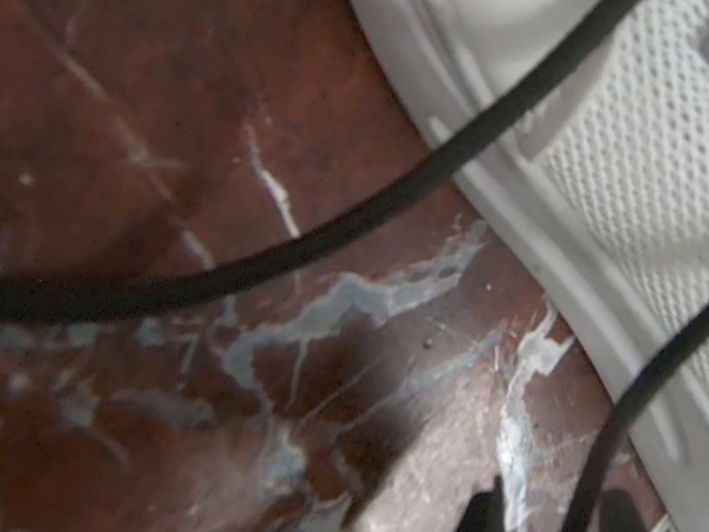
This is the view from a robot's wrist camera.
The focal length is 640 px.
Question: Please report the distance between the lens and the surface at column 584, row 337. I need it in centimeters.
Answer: 12.2 cm or so.

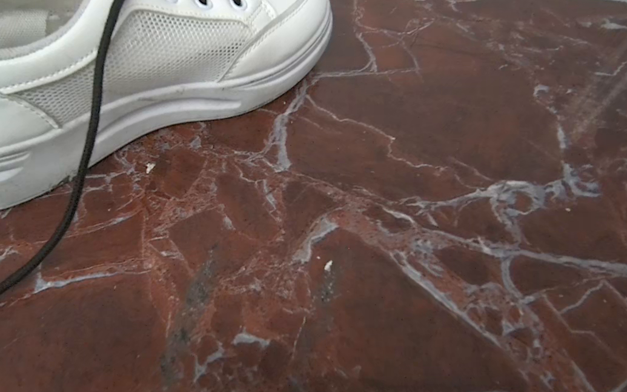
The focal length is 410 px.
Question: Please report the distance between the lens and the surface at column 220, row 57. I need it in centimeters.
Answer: 20.6 cm or so.

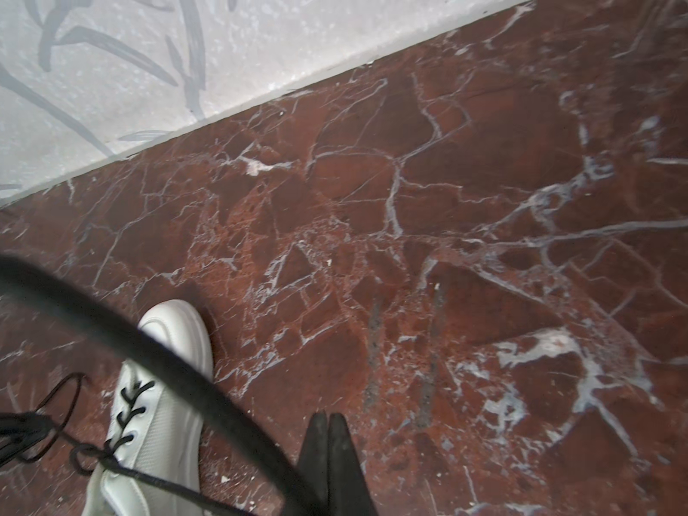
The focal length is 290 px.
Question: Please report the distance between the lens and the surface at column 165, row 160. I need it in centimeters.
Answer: 42.5 cm or so.

